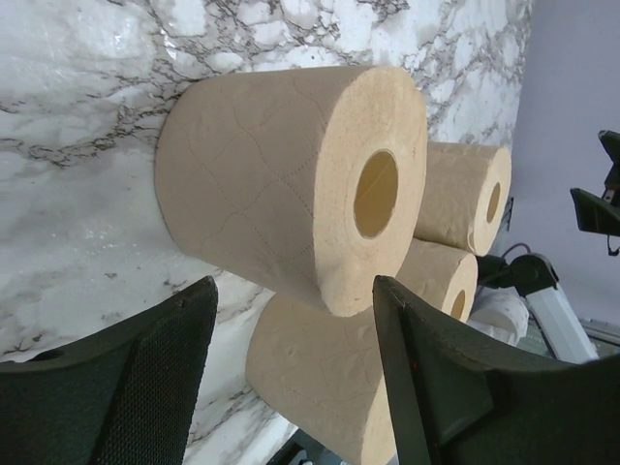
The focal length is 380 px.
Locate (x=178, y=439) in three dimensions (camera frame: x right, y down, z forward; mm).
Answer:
(-37, 56, 104)

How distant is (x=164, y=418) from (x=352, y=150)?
4.33 inches

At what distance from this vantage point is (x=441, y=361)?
0.075 meters

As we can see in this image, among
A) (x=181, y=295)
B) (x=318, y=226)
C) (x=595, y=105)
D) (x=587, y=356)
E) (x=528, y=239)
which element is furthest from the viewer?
(x=528, y=239)

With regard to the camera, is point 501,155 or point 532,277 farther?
point 532,277

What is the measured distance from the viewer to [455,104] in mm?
516

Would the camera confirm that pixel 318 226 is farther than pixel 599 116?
No

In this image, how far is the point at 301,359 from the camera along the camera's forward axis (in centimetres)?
26.1

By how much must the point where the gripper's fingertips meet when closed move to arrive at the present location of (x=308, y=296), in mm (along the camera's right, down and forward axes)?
(5, 7, 12)

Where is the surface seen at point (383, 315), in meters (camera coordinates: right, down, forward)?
(0.024, 0.027, 0.130)

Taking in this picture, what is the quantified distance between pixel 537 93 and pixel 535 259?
39.7 cm

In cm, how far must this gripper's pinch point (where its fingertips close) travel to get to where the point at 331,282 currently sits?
1.8

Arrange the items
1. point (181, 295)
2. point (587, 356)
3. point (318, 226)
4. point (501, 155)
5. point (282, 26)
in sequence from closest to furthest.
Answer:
point (181, 295) < point (318, 226) < point (282, 26) < point (501, 155) < point (587, 356)

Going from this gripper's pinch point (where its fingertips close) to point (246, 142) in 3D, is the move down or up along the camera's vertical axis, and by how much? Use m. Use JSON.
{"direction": "up", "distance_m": 0.057}

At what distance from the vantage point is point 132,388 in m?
0.077

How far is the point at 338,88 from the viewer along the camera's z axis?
13.7 centimetres

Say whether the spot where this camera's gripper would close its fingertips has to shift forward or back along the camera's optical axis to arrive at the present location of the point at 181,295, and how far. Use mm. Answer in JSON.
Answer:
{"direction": "back", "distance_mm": 30}

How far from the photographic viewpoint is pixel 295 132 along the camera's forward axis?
0.139 meters

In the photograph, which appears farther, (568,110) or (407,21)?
(568,110)

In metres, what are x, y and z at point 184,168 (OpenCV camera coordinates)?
(-0.062, -0.033, 0.181)

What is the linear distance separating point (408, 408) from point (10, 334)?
16.9 cm

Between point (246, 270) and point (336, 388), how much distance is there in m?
0.111

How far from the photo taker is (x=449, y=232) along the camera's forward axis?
1.121 ft

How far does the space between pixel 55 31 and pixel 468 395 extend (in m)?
0.192

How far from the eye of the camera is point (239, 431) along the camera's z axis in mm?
304

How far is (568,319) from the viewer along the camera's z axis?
629 millimetres

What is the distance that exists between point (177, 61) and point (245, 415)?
0.259 metres
